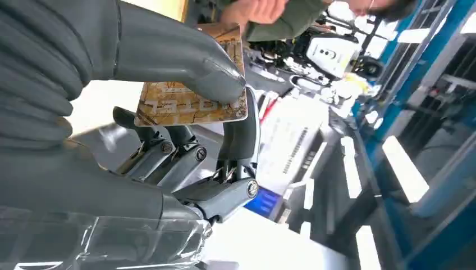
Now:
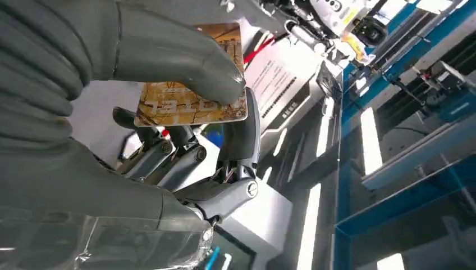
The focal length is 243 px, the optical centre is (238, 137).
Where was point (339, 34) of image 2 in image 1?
[340, 76]
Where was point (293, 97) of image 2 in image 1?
[309, 146]
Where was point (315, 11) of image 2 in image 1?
[314, 62]
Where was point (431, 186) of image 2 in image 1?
out of view
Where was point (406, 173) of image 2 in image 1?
[457, 191]
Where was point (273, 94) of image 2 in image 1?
[289, 148]
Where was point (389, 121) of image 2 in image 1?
[416, 143]
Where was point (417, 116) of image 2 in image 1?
[442, 132]
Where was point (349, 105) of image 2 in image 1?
[368, 140]
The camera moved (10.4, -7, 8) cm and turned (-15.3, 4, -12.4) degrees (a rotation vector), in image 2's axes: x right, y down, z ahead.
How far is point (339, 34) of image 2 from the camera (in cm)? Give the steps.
In image 1: (340, 76)
Lens distortion: small
Without the rotation = (340, 76) rotated by (15.3, -4, 12.4) degrees = (348, 28)
Disparity in x = 348 − 339 = 9 px, too small to triangulate
Estimated depth ≈ 173.8 cm
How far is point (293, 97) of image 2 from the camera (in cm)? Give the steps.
In image 1: (309, 146)
Lens distortion: small
Without the rotation = (309, 146) rotated by (15.3, -4, 12.4) degrees = (296, 94)
Disparity in x = 296 − 293 = 3 px, too small to triangulate
Estimated depth ≈ 732.4 cm
